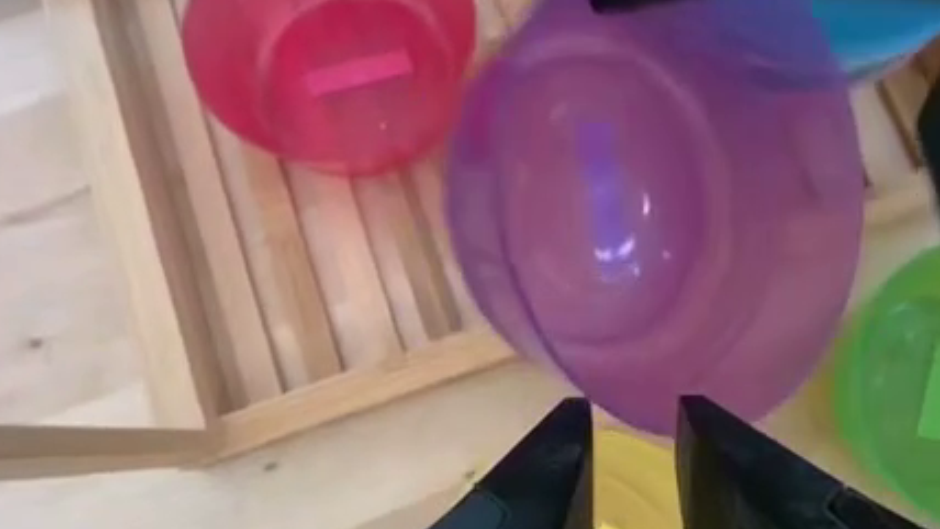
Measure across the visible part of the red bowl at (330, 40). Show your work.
Real size ≈ 11.9 cm
Edges: (185, 44), (473, 44)
Size in pixels = 473 - 185 = 288 px
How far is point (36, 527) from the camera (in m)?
0.295
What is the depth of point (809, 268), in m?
0.198
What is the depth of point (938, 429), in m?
0.316
